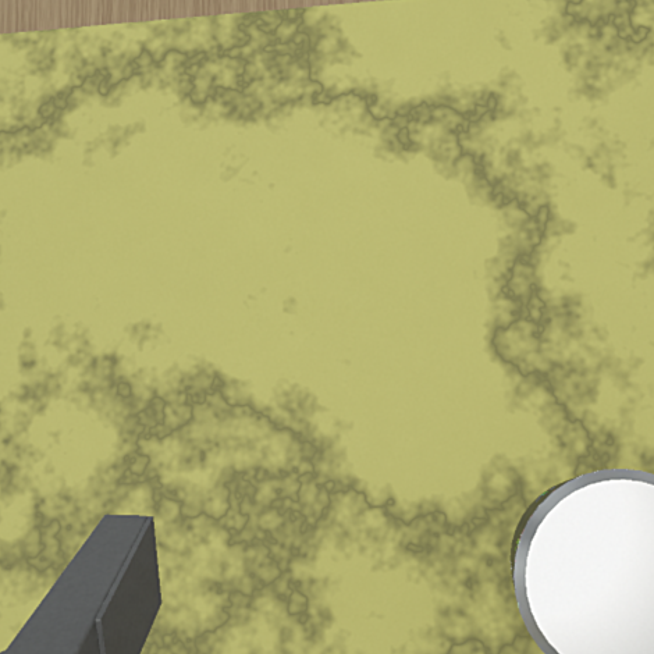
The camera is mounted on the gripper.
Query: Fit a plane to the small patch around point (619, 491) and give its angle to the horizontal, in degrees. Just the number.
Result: 0
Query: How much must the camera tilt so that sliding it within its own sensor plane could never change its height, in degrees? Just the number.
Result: 15
